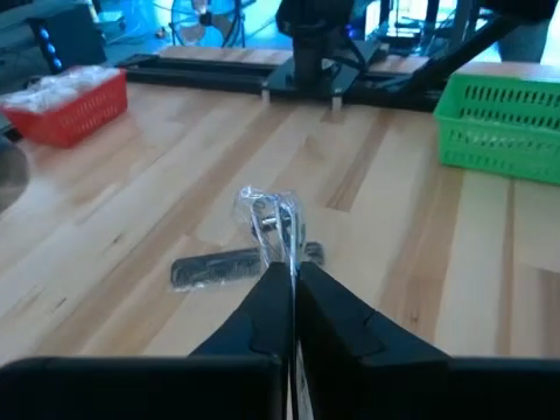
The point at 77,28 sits 325.1 centimeters from the camera.
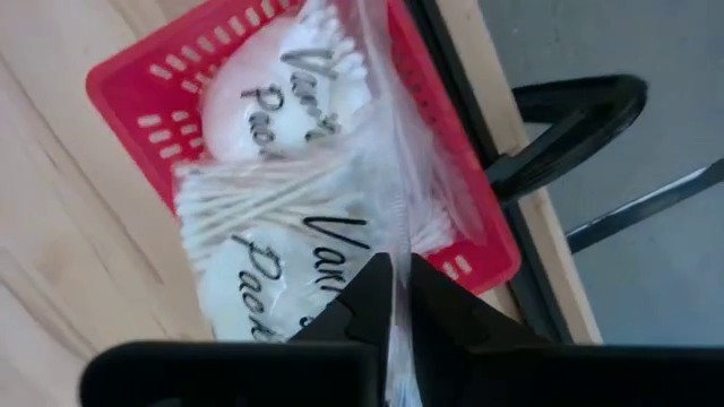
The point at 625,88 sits 17.4 centimeters from the camera.
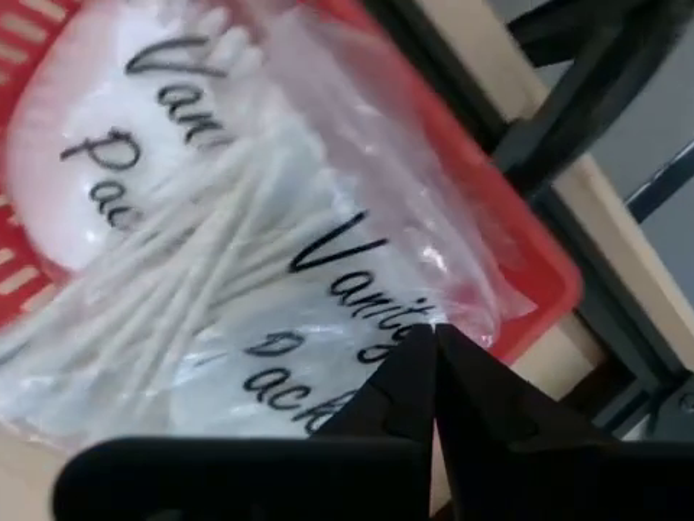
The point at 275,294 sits 11.9 centimeters from the camera.
